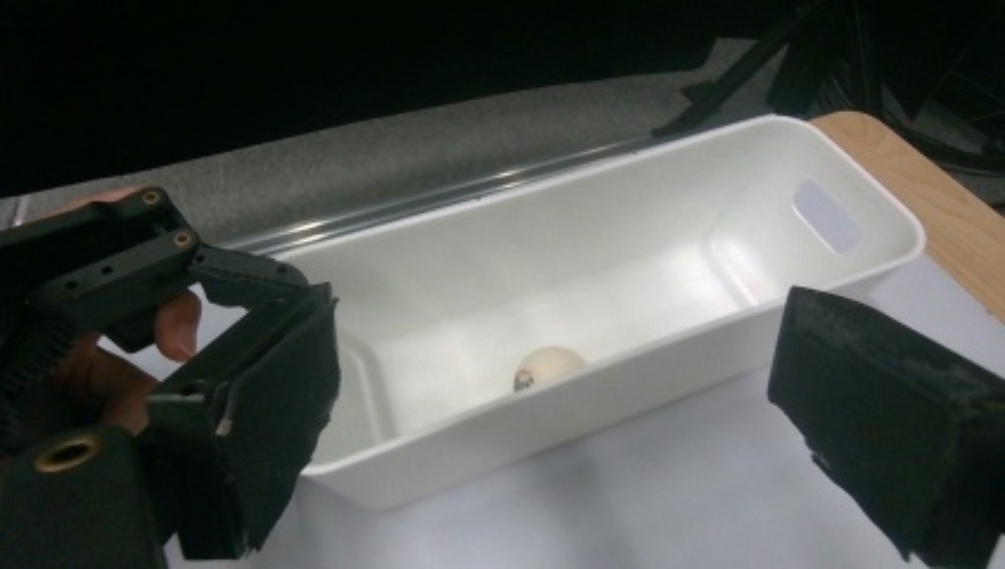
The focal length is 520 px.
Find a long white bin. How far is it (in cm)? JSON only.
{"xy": [629, 261], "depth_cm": 31.7}
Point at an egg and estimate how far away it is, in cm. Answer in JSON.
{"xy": [548, 361], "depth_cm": 25.0}
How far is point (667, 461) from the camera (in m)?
0.260
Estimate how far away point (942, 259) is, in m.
0.350
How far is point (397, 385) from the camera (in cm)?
29.0
